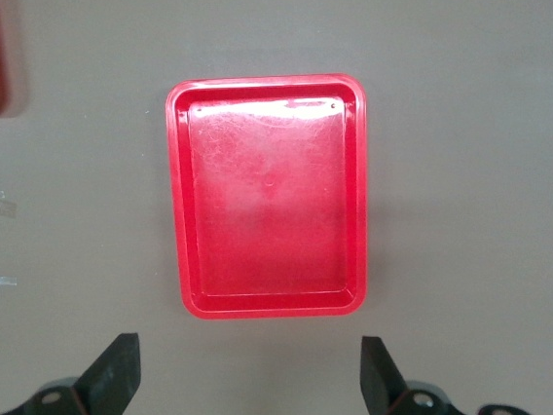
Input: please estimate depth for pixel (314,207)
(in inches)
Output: Approx. 21.4 inches
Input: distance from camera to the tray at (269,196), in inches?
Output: Approx. 21.3 inches
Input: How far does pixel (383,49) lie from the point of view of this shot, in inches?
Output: Approx. 19.9 inches
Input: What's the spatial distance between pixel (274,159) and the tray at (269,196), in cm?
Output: Approx. 5.3 centimetres
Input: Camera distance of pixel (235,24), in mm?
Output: Approx. 505 millimetres
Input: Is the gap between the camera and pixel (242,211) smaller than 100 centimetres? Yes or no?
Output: Yes
